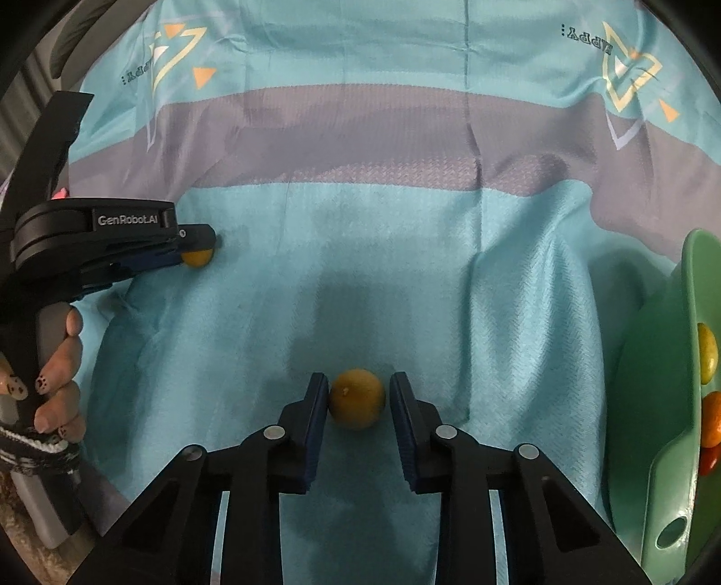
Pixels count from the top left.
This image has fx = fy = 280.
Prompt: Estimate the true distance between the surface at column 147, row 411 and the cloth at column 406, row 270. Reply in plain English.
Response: My estimate is 190 mm.

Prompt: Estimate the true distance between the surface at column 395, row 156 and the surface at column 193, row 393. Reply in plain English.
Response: My estimate is 201 mm.

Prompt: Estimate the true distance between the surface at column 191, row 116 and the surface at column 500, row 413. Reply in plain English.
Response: My estimate is 401 mm.

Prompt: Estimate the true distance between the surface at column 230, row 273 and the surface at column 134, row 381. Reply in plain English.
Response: My estimate is 109 mm.

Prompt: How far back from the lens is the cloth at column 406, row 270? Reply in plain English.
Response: That's 157 mm.

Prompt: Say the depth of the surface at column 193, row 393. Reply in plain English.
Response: Its depth is about 141 mm.

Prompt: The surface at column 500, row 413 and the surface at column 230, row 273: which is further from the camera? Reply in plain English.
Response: The surface at column 230, row 273 sits farther back.

